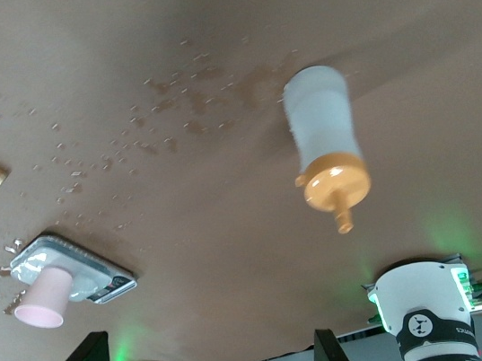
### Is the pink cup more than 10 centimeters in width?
no

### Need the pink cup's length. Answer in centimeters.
approximately 10.0 centimeters

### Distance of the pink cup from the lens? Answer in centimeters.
approximately 55.6 centimeters

